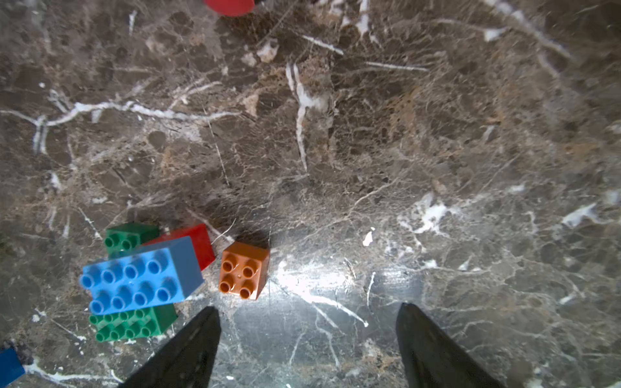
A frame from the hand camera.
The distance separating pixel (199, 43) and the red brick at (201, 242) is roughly 142 millimeters.
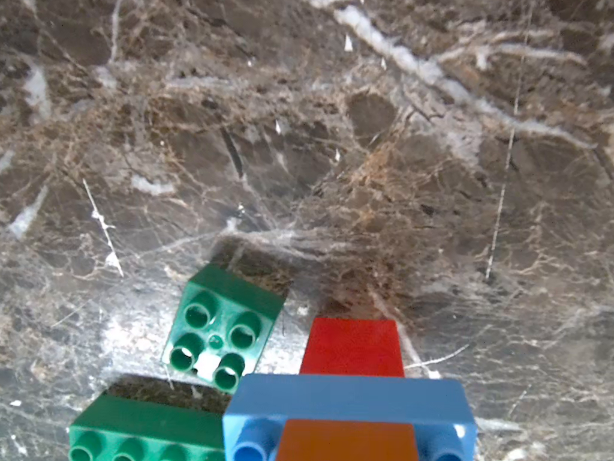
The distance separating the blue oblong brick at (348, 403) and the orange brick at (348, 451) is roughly 17 millimeters.
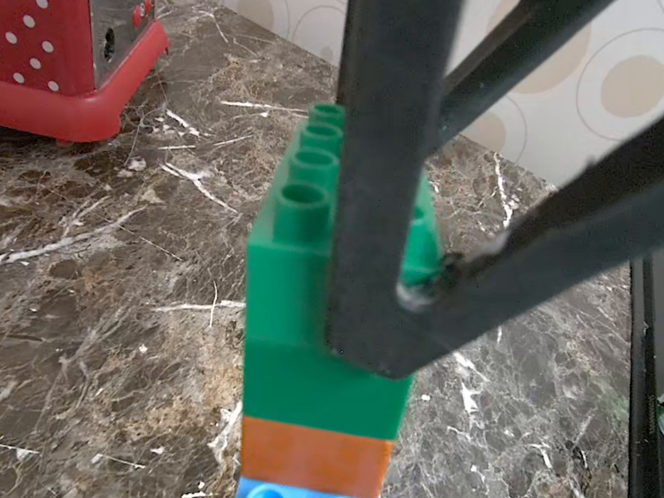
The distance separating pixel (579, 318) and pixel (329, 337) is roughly 382 millimeters.
